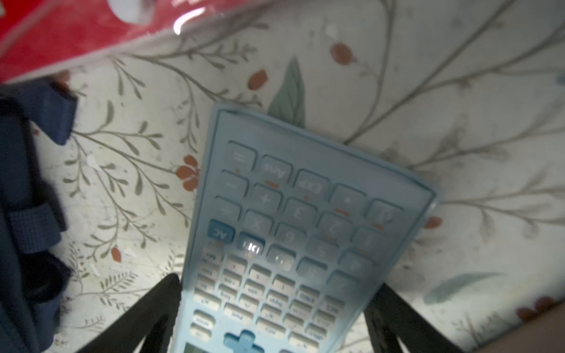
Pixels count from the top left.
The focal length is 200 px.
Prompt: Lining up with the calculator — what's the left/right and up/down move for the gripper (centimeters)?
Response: 1.5 right, 3.8 up

